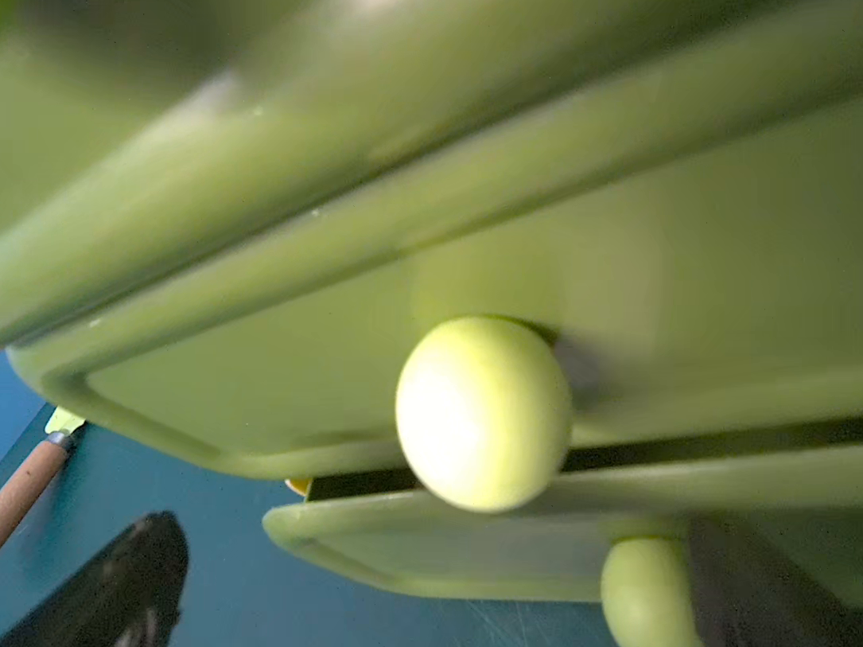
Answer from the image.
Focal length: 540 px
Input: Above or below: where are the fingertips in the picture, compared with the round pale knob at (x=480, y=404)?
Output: below
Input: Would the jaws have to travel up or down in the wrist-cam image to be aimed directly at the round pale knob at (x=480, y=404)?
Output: up
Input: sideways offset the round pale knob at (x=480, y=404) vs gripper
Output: right by 7 millimeters
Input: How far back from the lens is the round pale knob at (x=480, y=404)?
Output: 62 millimeters
